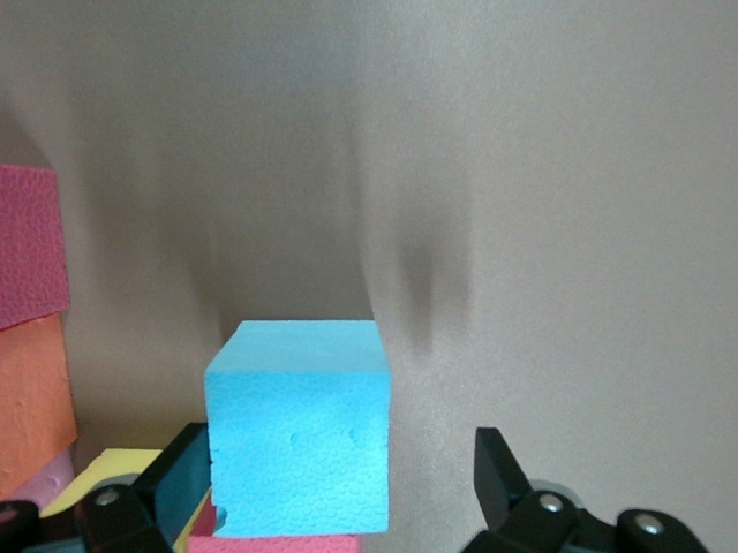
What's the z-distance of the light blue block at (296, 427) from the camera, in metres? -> 0.136 metres
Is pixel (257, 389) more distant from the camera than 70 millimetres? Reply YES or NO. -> YES
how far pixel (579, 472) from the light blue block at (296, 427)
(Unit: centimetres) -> 15.3 centimetres
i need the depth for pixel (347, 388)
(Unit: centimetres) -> 13.5 centimetres
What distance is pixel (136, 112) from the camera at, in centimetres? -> 18.3 centimetres
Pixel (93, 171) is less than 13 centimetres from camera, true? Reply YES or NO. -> NO
